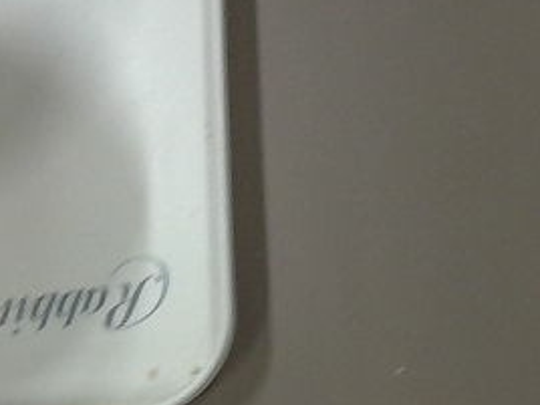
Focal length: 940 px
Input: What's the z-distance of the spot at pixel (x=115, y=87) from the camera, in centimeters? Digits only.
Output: 37.9
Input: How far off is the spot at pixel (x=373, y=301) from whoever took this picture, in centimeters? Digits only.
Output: 31.7
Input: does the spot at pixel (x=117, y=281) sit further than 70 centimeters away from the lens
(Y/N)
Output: N
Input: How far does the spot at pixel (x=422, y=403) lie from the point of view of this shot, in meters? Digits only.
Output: 0.300
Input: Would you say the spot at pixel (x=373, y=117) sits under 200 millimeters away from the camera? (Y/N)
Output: N
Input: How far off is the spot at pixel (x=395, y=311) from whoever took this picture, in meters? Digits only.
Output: 0.313
